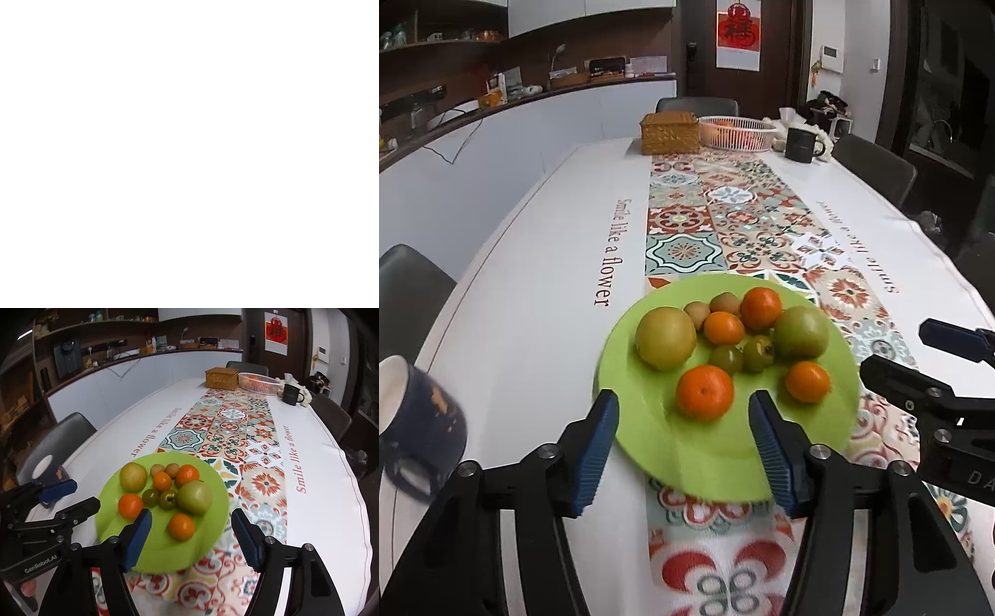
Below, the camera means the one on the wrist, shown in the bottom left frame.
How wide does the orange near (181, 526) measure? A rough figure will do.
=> 35mm
